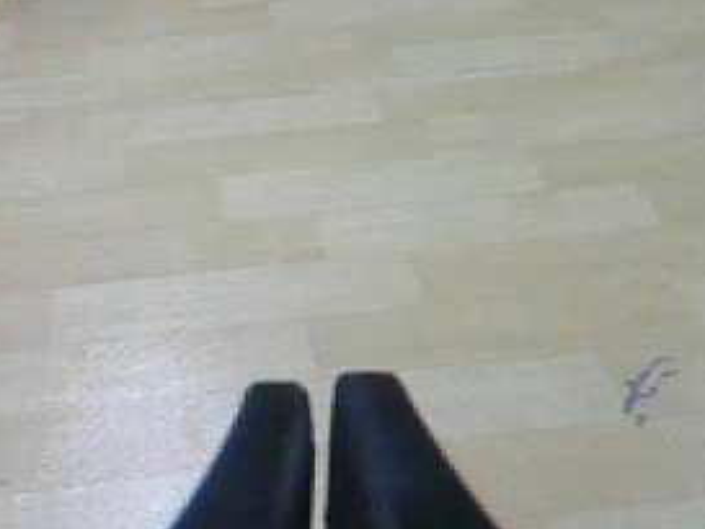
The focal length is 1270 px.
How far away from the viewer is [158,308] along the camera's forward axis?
1646 mm

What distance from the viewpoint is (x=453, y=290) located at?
1.67 meters

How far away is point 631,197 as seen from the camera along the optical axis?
6.056 feet

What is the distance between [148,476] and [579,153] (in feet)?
2.92

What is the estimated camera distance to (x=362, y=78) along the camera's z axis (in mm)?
2177

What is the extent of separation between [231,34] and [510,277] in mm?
900

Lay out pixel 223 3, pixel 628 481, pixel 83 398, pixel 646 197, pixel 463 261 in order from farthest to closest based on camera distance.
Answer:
pixel 223 3 → pixel 646 197 → pixel 463 261 → pixel 83 398 → pixel 628 481

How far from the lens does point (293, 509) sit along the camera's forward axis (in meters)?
0.09

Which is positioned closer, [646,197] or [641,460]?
[641,460]

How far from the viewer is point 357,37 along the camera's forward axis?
7.615 ft

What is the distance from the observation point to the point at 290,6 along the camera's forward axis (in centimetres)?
244.3

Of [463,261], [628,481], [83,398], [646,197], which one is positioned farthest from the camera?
[646,197]

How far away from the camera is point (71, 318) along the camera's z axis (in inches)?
64.30

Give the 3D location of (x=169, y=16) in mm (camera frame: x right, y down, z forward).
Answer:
(-353, -476, 2419)

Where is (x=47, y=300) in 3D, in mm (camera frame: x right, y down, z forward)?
(-397, 47, 1666)

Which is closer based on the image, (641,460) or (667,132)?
(641,460)

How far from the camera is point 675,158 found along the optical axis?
193.6 centimetres

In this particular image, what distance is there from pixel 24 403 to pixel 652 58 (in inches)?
50.07

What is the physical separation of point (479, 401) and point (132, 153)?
768mm

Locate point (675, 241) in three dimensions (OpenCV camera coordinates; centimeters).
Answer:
(43.9, -3.2, 175.5)

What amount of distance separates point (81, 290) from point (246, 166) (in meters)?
0.37

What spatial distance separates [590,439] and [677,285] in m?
0.33

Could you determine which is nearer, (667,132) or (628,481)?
(628,481)
